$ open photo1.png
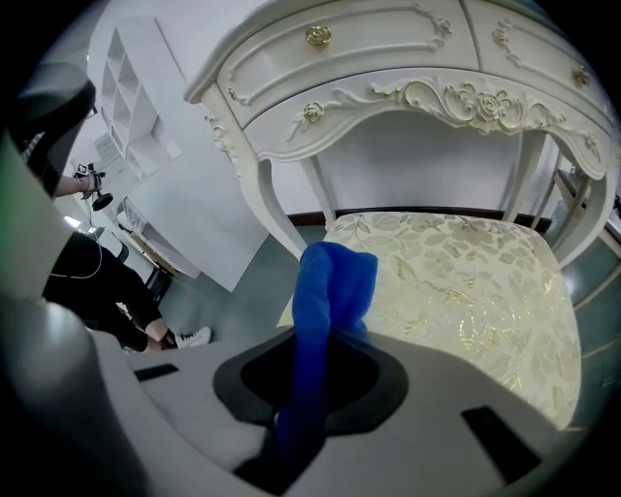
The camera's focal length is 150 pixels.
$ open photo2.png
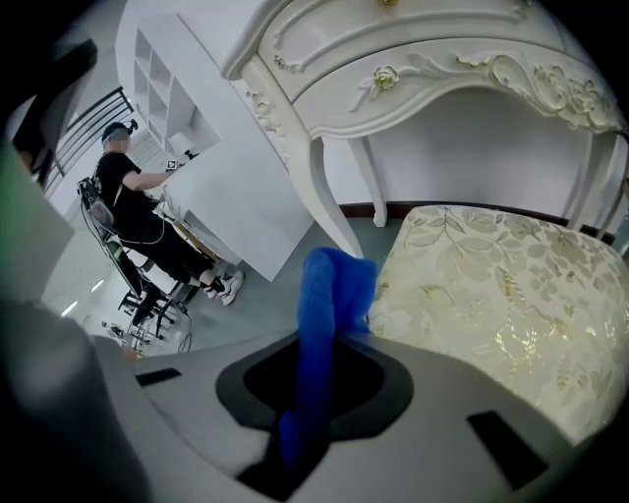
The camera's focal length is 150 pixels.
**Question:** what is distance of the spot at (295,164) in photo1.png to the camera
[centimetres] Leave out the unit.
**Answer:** 66.8

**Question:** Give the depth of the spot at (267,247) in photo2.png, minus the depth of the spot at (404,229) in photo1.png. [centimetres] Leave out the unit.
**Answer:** 67.9

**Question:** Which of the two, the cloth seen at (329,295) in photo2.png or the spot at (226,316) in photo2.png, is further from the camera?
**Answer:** spot at (226,316) in photo2.png

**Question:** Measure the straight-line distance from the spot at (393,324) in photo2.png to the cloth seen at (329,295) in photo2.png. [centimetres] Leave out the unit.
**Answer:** 4.9

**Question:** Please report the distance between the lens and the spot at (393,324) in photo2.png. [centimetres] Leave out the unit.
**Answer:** 9.0

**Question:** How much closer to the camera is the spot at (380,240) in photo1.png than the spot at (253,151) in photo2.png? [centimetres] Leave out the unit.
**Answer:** 49.8

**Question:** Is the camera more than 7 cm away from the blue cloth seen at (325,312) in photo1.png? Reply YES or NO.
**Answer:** YES

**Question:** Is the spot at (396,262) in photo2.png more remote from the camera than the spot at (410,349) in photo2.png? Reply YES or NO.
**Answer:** YES

